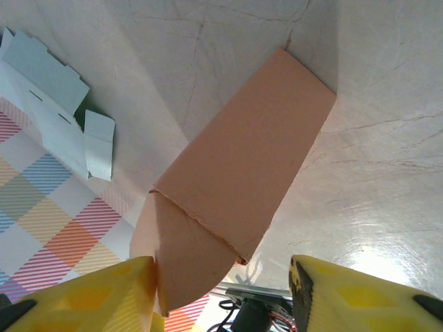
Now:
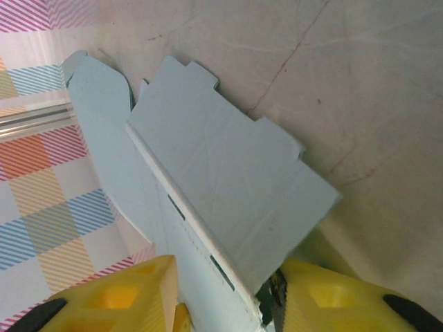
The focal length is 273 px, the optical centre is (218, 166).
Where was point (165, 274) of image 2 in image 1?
on the gripper
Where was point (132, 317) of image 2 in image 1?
on the gripper
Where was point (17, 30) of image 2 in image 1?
out of view
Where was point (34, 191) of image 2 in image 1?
out of view
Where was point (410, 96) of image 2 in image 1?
out of view
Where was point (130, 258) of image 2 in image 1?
[97, 198]
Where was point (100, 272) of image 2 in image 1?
[76, 216]
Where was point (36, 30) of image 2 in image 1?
out of view
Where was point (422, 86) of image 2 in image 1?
out of view
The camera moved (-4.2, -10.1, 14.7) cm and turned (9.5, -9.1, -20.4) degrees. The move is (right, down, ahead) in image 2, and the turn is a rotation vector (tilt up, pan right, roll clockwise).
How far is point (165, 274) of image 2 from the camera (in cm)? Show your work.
In image 1: it moves with the camera, so can't triangulate
Estimated depth ≈ 7.9 cm
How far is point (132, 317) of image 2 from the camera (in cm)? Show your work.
In image 1: it moves with the camera, so can't triangulate
Estimated depth ≈ 5.7 cm
